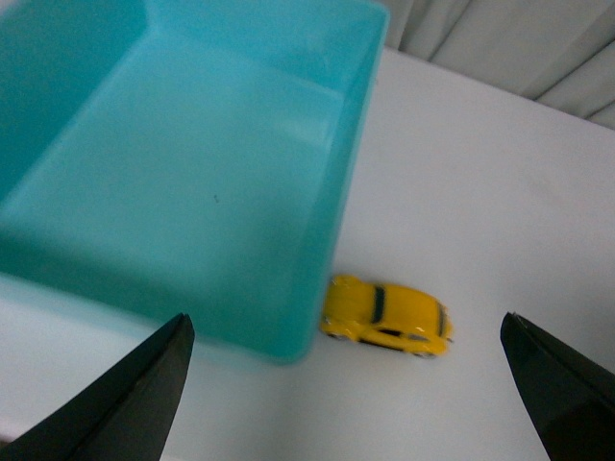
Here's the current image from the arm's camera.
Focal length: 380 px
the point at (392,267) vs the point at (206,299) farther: the point at (392,267)
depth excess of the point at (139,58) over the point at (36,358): 13.8 cm
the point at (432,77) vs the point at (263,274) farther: the point at (432,77)
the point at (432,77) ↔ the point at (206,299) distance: 42.4 cm
